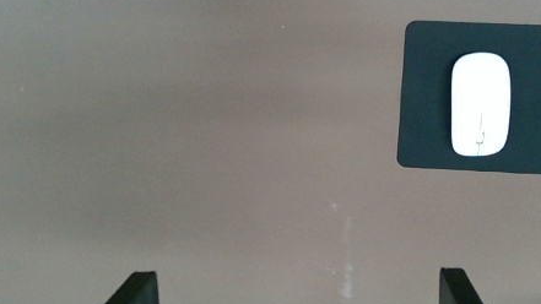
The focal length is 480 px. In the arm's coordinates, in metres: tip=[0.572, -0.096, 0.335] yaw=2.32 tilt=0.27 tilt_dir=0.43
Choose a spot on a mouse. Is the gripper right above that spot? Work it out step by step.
Mouse: at (481, 74)
Where the gripper would land: (349, 45)
Error right in the image ≈ 0.133 m
Error up in the image ≈ -0.028 m
Image right, in the arm's axes = (cos(yaw), sin(yaw)) = (cos(2.32), sin(2.32)) = (-0.681, 0.732)
Image up, in the arm's axes = (-sin(yaw), cos(yaw)) = (-0.732, -0.681)
Move = error right × image right + error up × image up = 0.133 × (-0.681, 0.732) + (-0.028) × (-0.732, -0.681) = (-0.070, 0.116) m
Target = tip + move = (0.572, -0.096) + (-0.070, 0.116) = (0.502, 0.020) m
Length of the move = √((-0.070)² + 0.116²) = 0.135 m
Lined up (within 0.02 m)? 0.135 ≥ 0.02, so no
